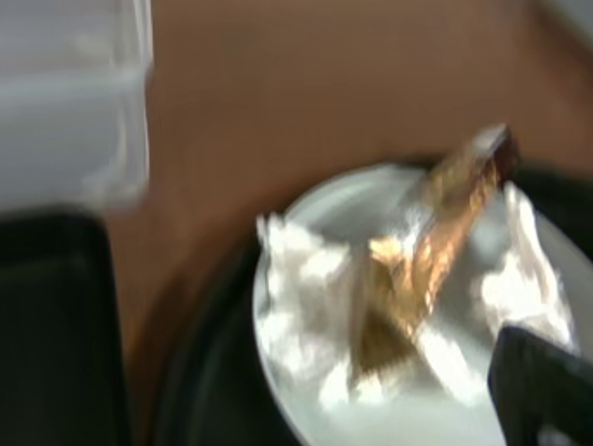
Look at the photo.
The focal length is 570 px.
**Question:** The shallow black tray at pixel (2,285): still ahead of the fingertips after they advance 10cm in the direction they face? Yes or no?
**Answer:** yes

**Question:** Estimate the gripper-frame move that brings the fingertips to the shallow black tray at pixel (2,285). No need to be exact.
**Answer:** left 12cm; down 12cm; forward 17cm

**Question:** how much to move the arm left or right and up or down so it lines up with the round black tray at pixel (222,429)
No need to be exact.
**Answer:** right 0cm; down 15cm

